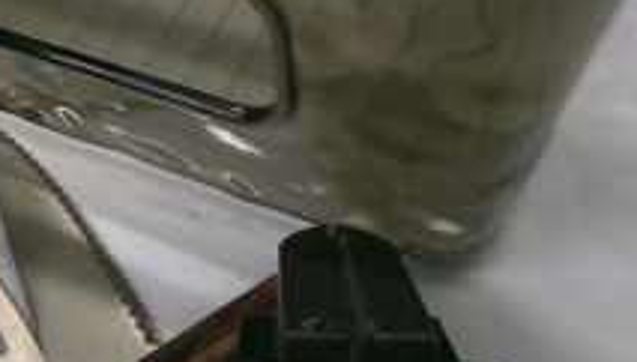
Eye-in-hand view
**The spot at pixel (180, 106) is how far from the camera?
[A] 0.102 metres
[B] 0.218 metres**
[A]

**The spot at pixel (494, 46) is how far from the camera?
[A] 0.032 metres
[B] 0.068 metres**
[B]

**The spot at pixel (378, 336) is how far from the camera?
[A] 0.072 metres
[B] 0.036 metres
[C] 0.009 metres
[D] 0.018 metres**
[A]

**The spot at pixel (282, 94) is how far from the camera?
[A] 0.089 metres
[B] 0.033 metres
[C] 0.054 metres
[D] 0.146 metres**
[A]

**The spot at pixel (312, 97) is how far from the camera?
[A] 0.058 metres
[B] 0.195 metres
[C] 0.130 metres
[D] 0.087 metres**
[D]

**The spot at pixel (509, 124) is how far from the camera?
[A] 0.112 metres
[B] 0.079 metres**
[B]

